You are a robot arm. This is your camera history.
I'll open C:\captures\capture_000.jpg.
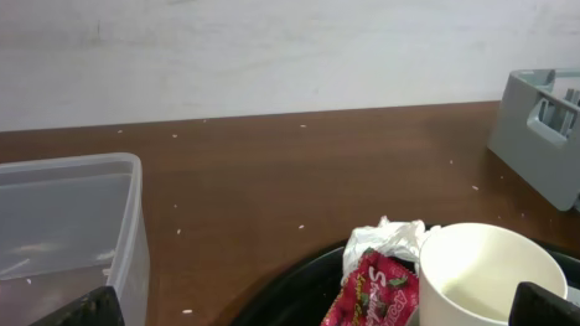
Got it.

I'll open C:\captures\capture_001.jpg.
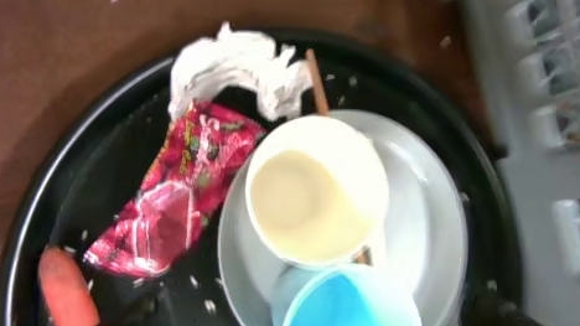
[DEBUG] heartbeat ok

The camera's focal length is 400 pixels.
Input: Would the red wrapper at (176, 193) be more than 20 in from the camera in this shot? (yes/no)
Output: no
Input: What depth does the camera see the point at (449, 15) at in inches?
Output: 14.0 in
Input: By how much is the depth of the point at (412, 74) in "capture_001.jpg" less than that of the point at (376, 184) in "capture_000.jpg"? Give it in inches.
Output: 5.4 in
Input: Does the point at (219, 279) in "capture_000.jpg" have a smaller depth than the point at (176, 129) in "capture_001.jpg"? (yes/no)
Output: no
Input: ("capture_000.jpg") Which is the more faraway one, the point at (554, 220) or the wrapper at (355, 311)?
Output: the point at (554, 220)
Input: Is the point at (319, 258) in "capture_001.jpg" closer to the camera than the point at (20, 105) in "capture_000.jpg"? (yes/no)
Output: yes
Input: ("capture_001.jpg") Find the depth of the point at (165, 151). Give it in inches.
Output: 10.0 in
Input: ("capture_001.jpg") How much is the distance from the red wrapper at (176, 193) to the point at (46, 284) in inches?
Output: 3.4 in
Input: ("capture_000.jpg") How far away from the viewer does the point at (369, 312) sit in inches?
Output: 11.0 in
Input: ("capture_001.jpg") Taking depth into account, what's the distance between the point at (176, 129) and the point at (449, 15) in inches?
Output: 10.4 in
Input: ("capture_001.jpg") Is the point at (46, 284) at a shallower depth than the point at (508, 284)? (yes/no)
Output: yes
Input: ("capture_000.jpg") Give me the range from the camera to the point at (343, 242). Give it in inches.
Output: 13.4 in
